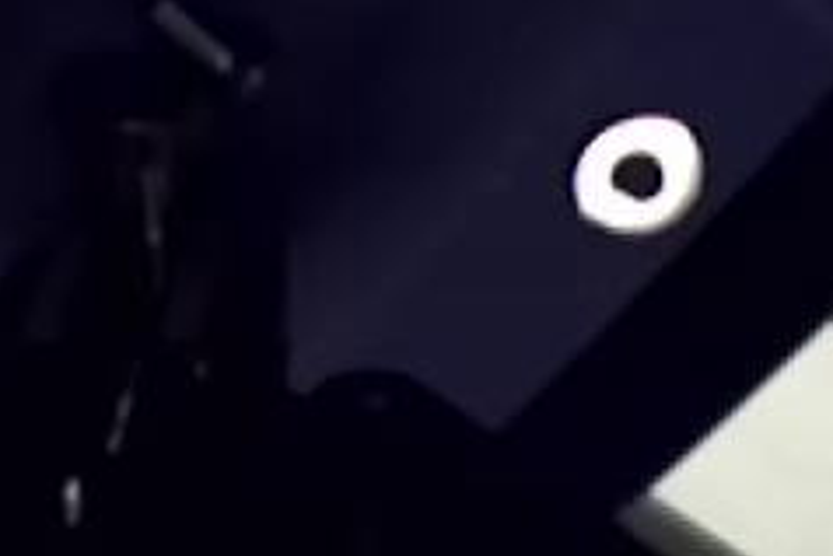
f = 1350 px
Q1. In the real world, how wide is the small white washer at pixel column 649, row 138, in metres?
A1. 0.017 metres

